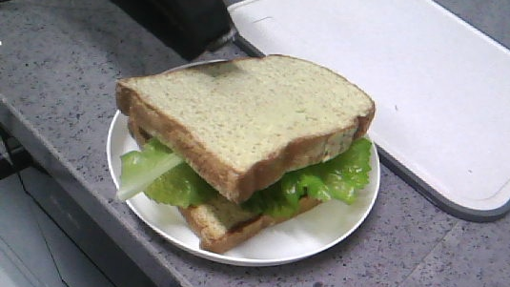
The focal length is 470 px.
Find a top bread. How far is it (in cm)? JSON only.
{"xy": [249, 120], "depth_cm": 26.9}
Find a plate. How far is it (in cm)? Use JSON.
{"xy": [308, 235], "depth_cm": 31.0}
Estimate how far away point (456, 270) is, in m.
0.322
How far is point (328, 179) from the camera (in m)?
0.294
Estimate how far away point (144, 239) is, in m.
0.286
